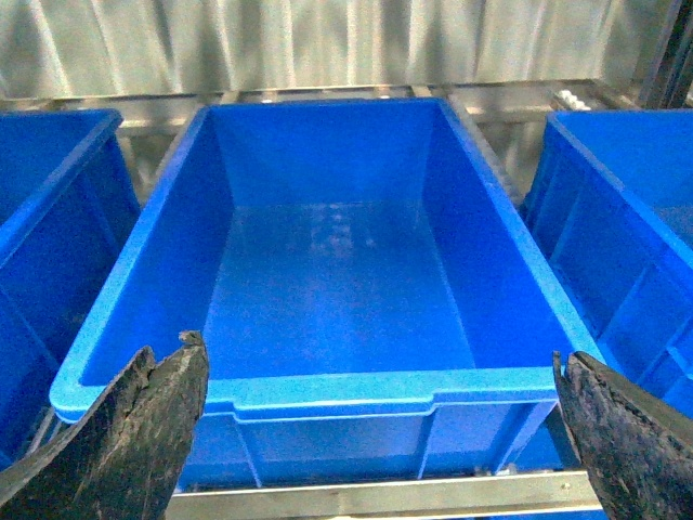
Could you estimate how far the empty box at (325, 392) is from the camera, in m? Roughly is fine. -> 0.26 meters
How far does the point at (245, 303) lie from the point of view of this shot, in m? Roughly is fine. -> 0.56 meters
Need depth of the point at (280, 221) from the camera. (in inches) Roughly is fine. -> 27 inches
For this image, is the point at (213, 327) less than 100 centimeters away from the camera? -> Yep
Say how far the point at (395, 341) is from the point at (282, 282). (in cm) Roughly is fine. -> 18 centimeters
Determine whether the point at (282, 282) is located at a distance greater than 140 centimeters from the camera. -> Nope
